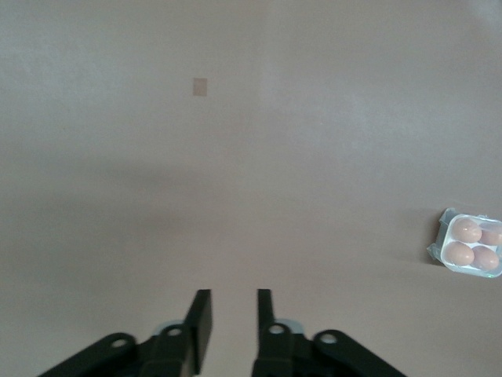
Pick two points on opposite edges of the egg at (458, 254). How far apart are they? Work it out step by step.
Real span ≈ 3.8 cm
Opposite edges: (454, 264), (464, 244)
Span in pixels = √((464 − 454)² + (264 − 244)²) = 22 px
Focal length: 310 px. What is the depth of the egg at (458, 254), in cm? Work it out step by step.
Depth = focal length × real span ÷ span in pixels = 310 × 3.8 ÷ 22 = 53.5 cm
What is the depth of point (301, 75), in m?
0.520
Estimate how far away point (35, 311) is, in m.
0.593
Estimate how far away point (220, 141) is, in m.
0.538
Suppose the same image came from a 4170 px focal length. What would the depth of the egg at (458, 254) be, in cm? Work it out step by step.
Depth = focal length × real span ÷ span in pixels = 4170 × 3.8 ÷ 22 = 720.3 cm
